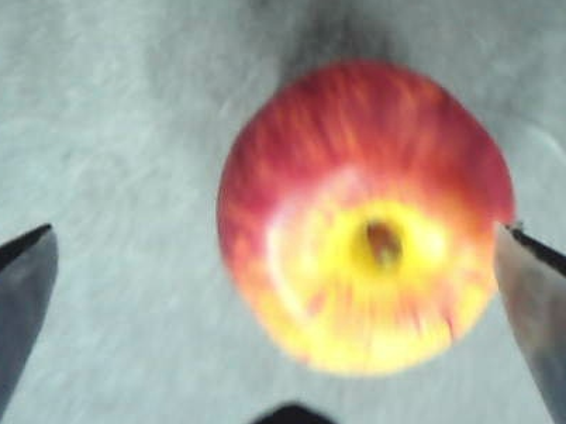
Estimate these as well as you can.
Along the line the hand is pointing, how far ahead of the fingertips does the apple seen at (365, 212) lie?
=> Approx. 0.2 in.
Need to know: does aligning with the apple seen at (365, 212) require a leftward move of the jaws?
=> No.
